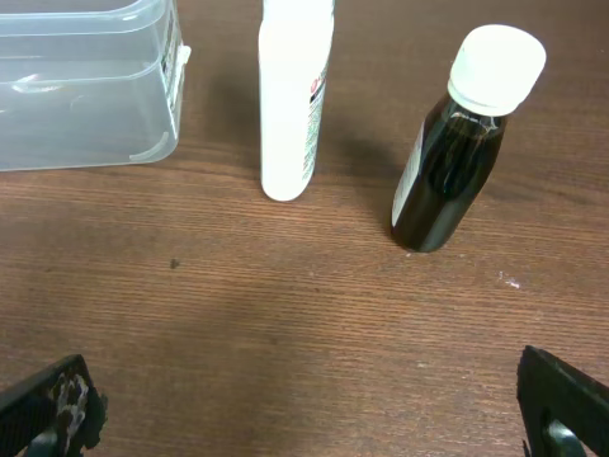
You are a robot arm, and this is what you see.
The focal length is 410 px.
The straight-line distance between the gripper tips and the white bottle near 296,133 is 0.135 meters.
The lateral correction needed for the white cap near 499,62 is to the right.
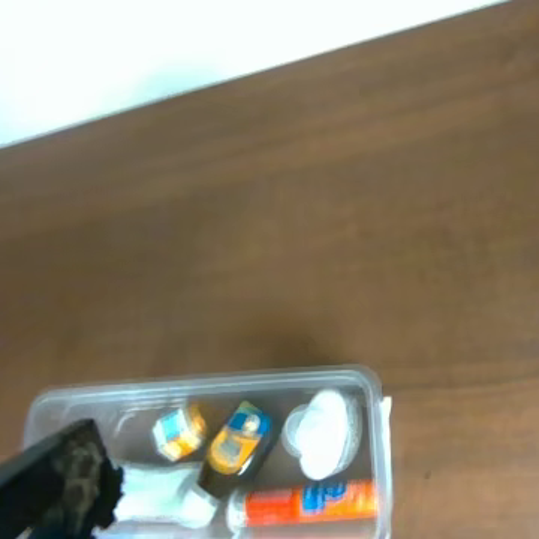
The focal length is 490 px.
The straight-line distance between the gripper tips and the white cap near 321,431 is 0.266 meters.
